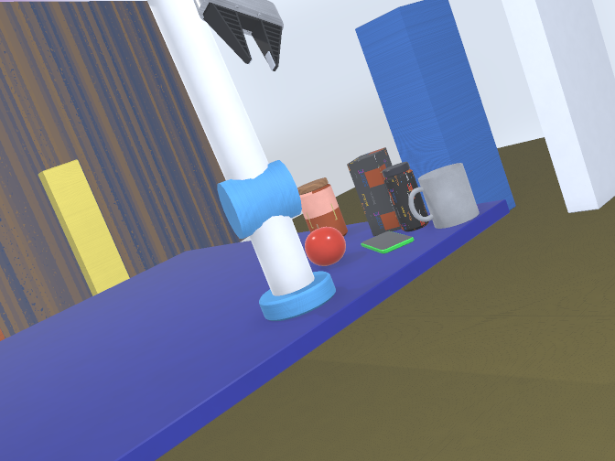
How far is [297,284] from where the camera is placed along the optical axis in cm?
108.2

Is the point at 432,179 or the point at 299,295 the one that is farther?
the point at 432,179

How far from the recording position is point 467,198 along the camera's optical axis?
1.254 meters

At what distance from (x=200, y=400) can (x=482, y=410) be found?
48.04 inches

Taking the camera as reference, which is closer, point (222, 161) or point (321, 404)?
point (222, 161)

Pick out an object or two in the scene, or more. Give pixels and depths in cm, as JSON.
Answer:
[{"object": "jar", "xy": [321, 206], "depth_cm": 152.0}, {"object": "mug", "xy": [446, 197], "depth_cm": 124.7}, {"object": "box", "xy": [374, 190], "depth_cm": 139.8}]

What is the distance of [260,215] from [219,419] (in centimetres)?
165.2

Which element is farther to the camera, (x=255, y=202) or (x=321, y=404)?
(x=321, y=404)

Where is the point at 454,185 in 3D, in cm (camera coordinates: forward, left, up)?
(124.3, -27.7, 8.5)

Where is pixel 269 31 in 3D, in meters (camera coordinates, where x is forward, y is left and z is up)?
(0.840, 0.048, 0.254)

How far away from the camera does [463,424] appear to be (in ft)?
6.000

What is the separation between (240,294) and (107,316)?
0.508 metres

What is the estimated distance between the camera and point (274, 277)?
108.5 centimetres

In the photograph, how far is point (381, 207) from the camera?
55.27 inches

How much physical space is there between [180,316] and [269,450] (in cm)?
91.2

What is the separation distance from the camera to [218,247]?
2146mm

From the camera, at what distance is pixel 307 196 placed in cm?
151.8

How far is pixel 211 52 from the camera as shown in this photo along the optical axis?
1.065 m
